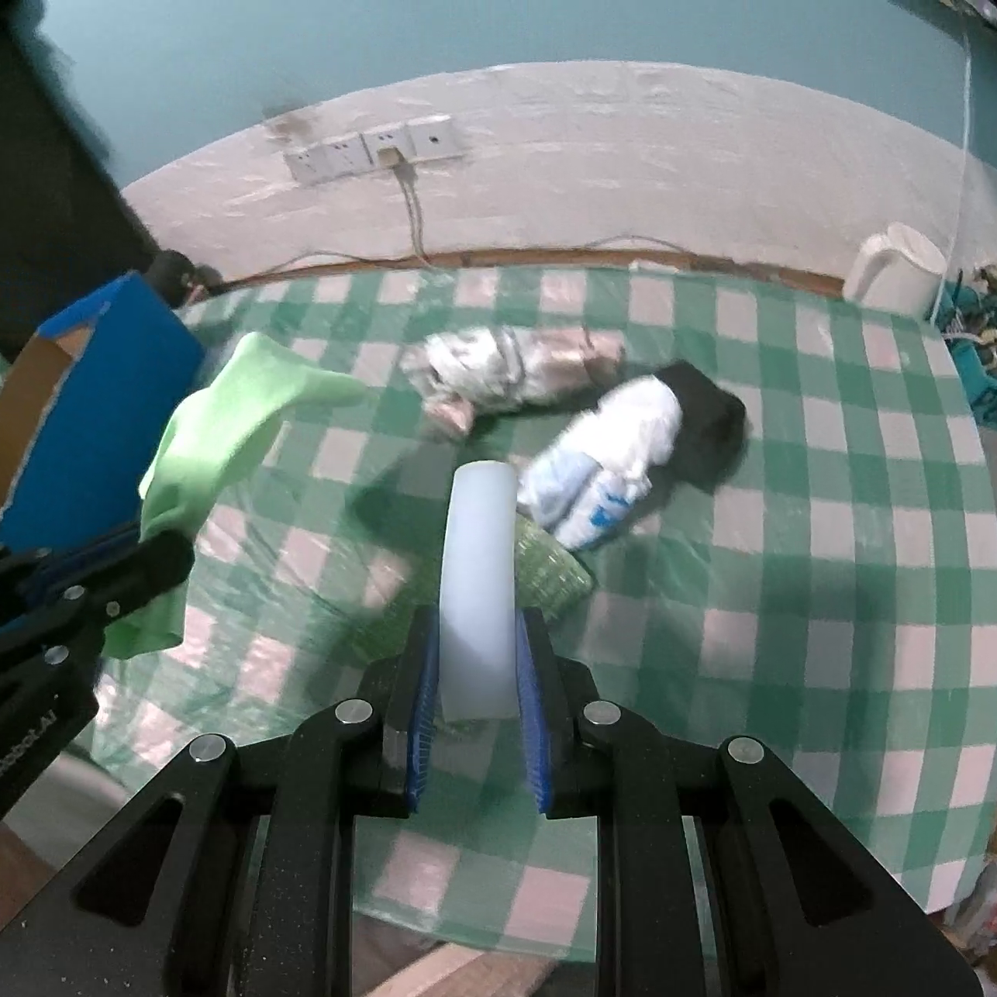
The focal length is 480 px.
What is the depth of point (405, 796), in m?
0.064
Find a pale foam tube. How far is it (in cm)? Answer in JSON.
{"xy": [478, 547], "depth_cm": 12.1}
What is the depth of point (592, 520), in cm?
22.0
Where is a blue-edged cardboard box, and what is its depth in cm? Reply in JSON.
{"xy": [65, 443], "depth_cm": 23.2}
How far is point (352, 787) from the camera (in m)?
0.065
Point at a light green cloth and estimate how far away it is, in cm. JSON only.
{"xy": [220, 432], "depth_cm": 13.6}
